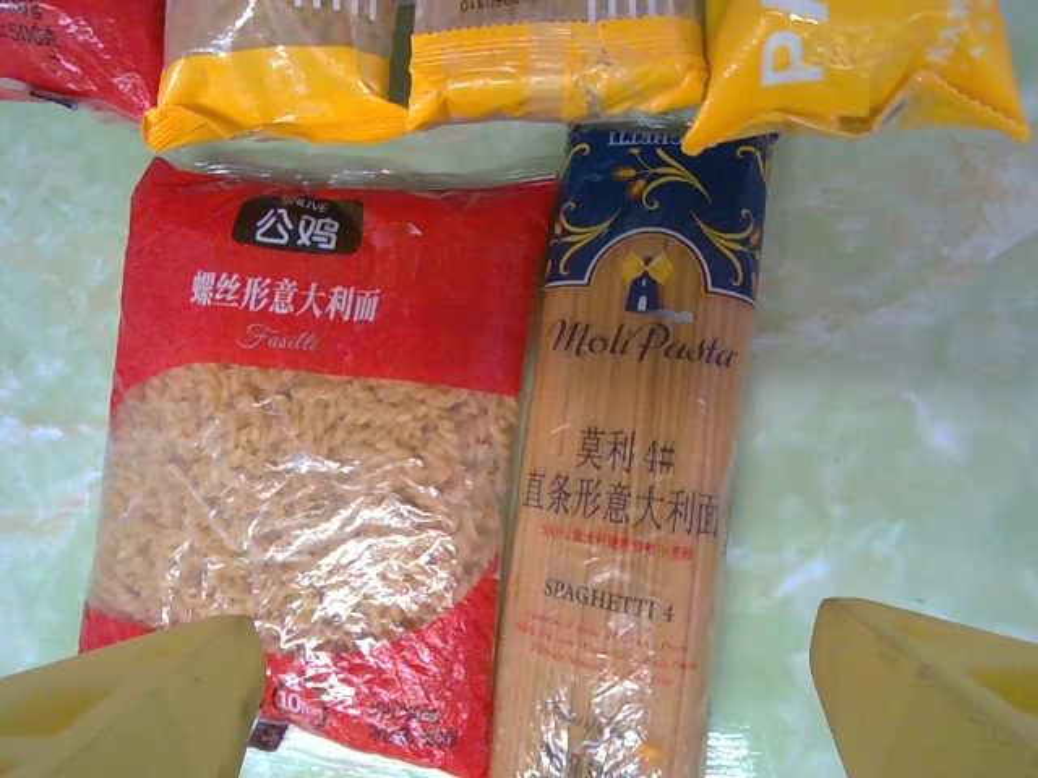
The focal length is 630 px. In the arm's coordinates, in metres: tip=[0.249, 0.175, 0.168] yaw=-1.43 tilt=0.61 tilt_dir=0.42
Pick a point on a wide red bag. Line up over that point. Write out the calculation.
Wide red bag: pixel (321, 341)
Where the gripper would land: (604, 548)
Error right in the picture ≈ -0.101 m
Error up in the picture ≈ 0.077 m
Picture right, in the arm's axes = (cos(yaw), sin(yaw)) = (cos(-1.43), sin(-1.43)) = (0.140, -0.990)
Picture up, in the arm's axes = (-sin(yaw), cos(yaw)) = (0.990, 0.140)
Move = error right * picture right + error up * picture up = -0.101 * (0.140, -0.990) + 0.077 * (0.990, 0.140) = (0.062, 0.111) m
New position = tip + move = (0.249, 0.175) + (0.062, 0.111) = (0.311, 0.286) m
Distance to move = sqrt(0.062^2 + 0.111^2) = 0.127 m
Lined up already (within 0.02 m)? 0.127 >= 0.02, so no
